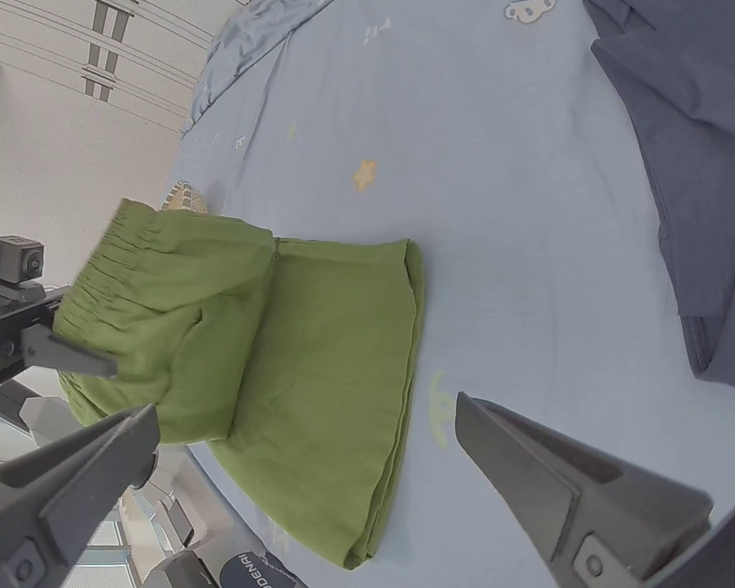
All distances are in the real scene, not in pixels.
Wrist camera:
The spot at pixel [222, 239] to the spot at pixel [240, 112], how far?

Best guess: 63.8 centimetres.

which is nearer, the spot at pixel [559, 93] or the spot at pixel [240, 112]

The spot at pixel [559, 93], it seems.

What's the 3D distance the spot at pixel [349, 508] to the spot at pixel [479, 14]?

Close to 47.3 centimetres.

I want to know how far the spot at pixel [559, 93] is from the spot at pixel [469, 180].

Best guess: 9.9 centimetres.

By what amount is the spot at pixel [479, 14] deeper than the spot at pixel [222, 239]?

Roughly 4.1 centimetres farther from the camera.

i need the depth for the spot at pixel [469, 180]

I'd say 25.0 centimetres.

